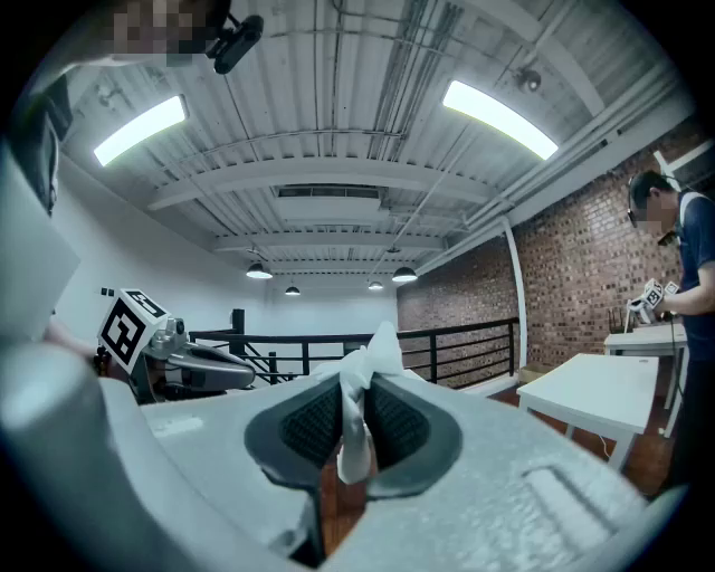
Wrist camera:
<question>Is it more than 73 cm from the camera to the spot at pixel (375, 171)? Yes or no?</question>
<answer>yes</answer>
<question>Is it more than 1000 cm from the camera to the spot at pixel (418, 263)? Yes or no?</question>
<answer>no</answer>
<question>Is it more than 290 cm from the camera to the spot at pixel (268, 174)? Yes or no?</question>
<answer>no</answer>
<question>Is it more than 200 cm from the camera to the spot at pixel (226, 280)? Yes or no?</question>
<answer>yes</answer>
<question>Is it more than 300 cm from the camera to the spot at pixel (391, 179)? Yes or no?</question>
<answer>no</answer>
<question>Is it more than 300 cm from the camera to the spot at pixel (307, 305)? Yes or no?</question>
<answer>yes</answer>
